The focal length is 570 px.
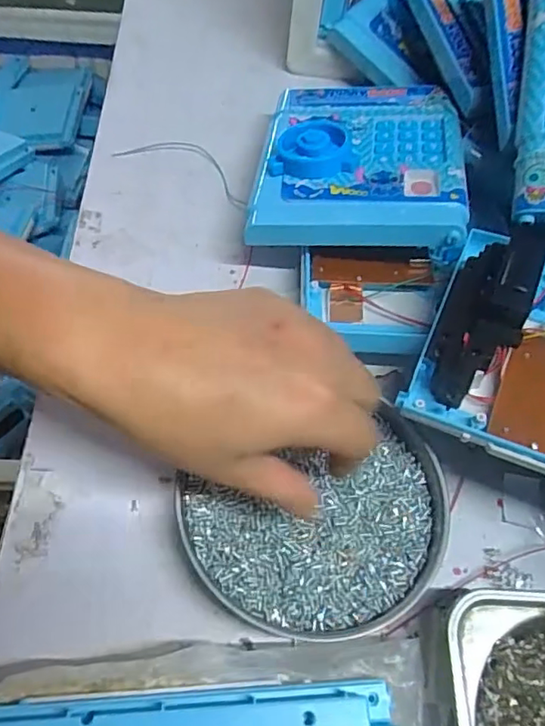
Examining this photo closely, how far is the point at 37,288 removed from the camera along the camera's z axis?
0.22 m

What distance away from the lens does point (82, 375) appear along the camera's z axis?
20.8cm

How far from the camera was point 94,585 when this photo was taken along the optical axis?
0.929 ft

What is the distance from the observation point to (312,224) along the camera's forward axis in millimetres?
341

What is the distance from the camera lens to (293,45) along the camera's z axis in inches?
19.28

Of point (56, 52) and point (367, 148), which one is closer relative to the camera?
point (367, 148)

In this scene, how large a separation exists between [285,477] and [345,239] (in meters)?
0.16

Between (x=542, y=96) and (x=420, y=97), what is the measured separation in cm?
10.6

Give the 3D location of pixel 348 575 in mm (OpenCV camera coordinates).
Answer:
(38, 107, 285)

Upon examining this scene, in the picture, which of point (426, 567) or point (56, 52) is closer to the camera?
point (426, 567)

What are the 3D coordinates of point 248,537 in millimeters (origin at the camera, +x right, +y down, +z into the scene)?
(-13, 90, 291)

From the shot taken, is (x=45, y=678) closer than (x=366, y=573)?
Yes

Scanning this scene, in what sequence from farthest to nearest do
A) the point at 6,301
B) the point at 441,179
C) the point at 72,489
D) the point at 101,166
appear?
the point at 101,166, the point at 441,179, the point at 72,489, the point at 6,301

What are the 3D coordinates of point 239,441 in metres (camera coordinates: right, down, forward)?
(-0.013, 0.030, 0.217)

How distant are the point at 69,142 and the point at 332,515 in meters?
0.77

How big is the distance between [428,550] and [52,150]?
0.81 meters

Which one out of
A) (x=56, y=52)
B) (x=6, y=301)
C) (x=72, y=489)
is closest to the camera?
(x=6, y=301)

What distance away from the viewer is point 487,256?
1.028 feet

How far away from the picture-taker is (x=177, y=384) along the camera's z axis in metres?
0.21

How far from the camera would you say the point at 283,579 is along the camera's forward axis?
0.28 metres

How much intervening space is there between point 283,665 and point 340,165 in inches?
10.94

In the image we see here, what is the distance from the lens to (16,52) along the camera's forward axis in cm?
99.4

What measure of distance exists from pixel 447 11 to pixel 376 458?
13.05 inches
